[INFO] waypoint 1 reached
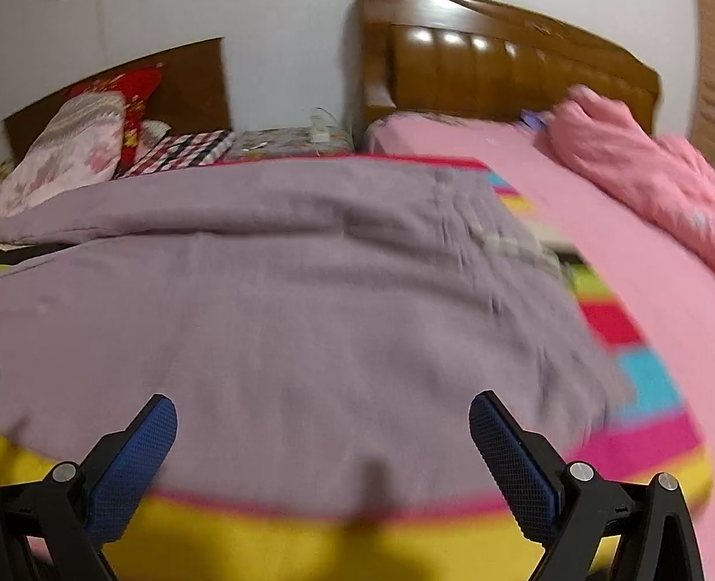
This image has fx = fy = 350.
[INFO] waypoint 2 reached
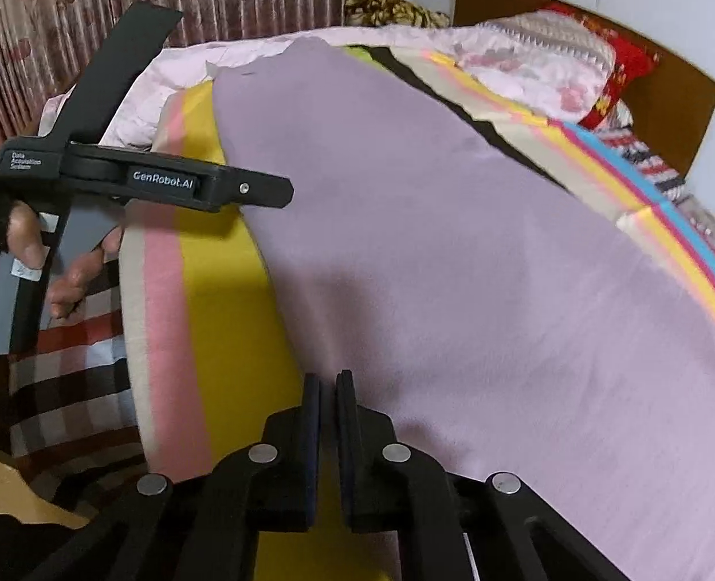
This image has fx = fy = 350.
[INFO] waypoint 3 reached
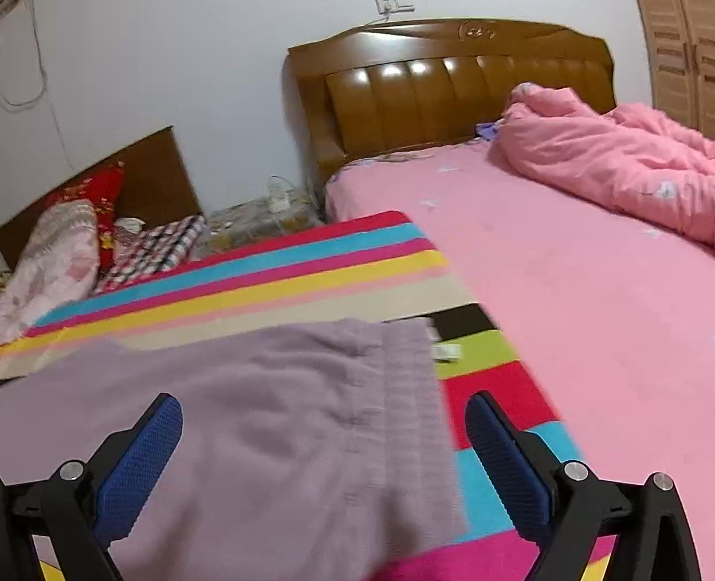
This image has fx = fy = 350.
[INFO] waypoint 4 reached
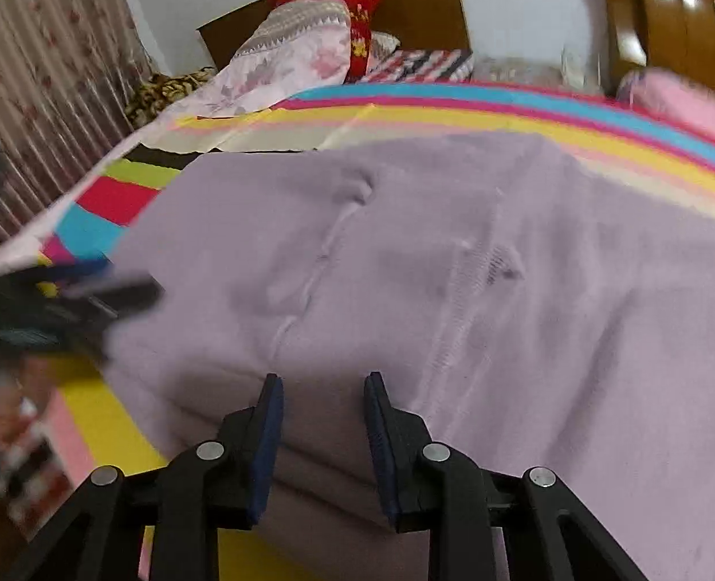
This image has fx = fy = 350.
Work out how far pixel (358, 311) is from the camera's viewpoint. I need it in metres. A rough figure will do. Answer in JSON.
{"answer_m": 0.15}
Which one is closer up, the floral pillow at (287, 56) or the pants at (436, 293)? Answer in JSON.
{"answer": "pants"}
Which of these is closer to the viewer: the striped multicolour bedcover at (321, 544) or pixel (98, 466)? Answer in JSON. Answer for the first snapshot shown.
{"answer": "pixel (98, 466)"}
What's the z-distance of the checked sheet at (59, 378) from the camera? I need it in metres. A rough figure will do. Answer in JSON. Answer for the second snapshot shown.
{"answer_m": 0.28}
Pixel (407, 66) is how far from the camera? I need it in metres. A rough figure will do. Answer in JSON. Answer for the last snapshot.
{"answer_m": 1.11}
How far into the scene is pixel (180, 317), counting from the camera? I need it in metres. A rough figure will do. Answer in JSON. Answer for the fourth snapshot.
{"answer_m": 0.17}
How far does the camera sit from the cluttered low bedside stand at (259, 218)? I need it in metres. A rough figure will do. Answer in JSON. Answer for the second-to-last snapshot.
{"answer_m": 1.32}
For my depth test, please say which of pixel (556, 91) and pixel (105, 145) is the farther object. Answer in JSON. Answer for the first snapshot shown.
{"answer": "pixel (556, 91)"}
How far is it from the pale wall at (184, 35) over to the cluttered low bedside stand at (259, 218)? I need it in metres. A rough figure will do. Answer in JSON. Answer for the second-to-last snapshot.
{"answer_m": 0.96}
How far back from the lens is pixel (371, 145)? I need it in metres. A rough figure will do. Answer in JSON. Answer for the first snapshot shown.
{"answer_m": 1.19}
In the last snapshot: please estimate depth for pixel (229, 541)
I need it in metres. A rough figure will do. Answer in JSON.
{"answer_m": 0.11}
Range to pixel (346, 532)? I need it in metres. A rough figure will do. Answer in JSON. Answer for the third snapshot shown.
{"answer_m": 0.15}
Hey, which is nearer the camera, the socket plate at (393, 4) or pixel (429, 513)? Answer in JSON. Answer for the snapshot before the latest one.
{"answer": "pixel (429, 513)"}
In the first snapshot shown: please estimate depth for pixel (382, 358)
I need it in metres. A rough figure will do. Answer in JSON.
{"answer_m": 0.20}
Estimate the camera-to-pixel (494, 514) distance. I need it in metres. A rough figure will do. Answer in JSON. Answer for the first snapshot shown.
{"answer_m": 0.13}
